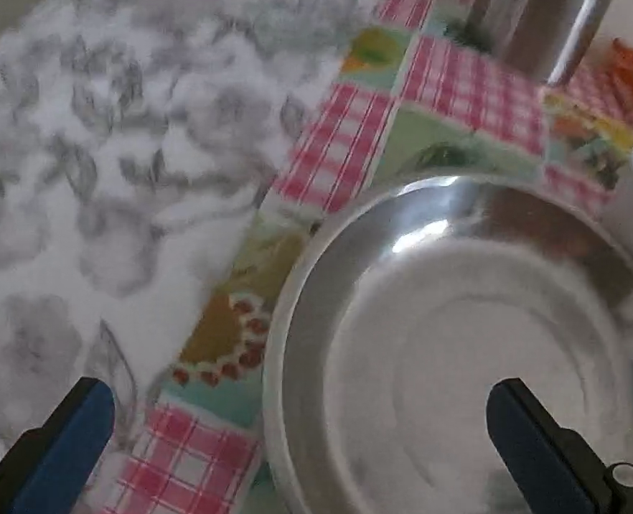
Tell me how far into the scene pixel (x=562, y=136) sits, measured from the camera.
A. 91 centimetres B. 64 centimetres C. 45 centimetres D. 32 centimetres
Answer: D
How far away from the viewer does pixel (x=626, y=221) sit?
A. 23 centimetres B. 99 centimetres C. 11 centimetres D. 48 centimetres
Answer: A
Tell me how far it is between pixel (x=626, y=221) and pixel (x=226, y=431).
A. 14 centimetres B. 49 centimetres C. 26 centimetres D. 91 centimetres
Answer: C
distance camera pixel (x=294, y=433)
A. 7 centimetres B. 3 centimetres C. 33 centimetres D. 15 centimetres
Answer: D
What's the distance to pixel (x=248, y=108) from the camera position?
A. 28 centimetres B. 45 centimetres
Answer: A
farther from camera: pixel (x=226, y=431) or pixel (x=563, y=166)?
A. pixel (x=226, y=431) B. pixel (x=563, y=166)
Answer: B
